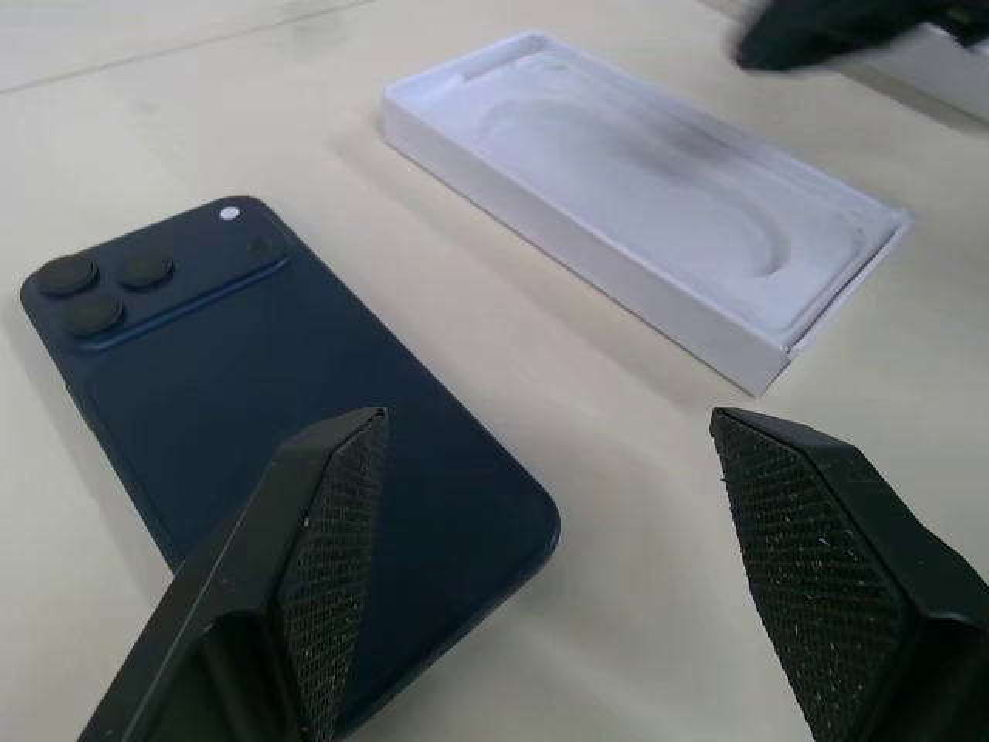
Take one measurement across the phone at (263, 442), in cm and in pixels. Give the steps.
True span ≈ 7.8 cm
Endpoints: (158, 546), (384, 325)
Span in pixels = √((384 - 158)² + (546 - 325)²) = 316 px
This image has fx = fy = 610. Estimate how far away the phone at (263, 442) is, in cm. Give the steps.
Depth = focal length · true span / span in pixels = 610 · 7.8 / 316 = 15.1 cm
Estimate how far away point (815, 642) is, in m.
0.072
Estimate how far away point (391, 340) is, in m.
0.169
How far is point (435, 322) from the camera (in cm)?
19.0
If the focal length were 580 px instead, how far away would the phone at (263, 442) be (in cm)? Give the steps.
Depth = focal length · true span / span in pixels = 580 · 7.8 / 316 = 14.3 cm
